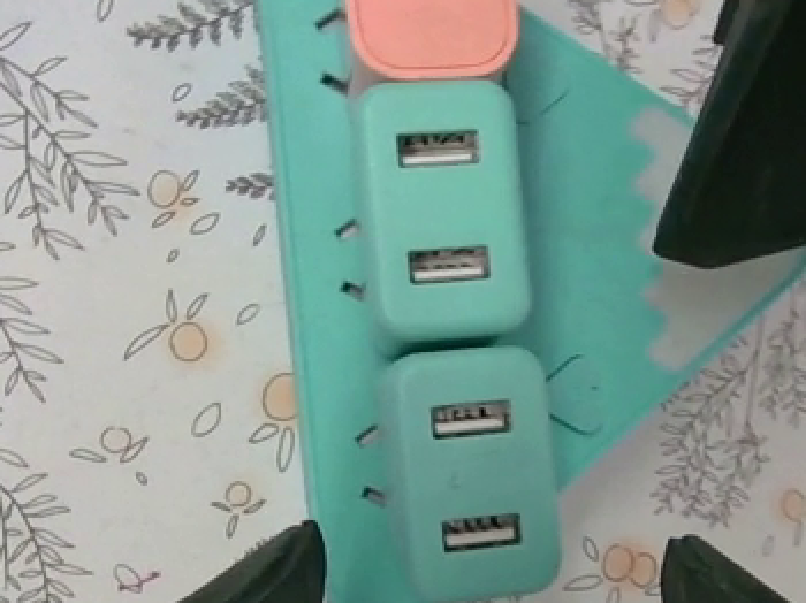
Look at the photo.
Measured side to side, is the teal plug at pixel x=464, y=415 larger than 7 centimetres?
no
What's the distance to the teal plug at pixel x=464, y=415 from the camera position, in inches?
The camera is 6 inches from the teal plug at pixel x=464, y=415.
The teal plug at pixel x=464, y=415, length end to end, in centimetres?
I'd guess 4 centimetres.
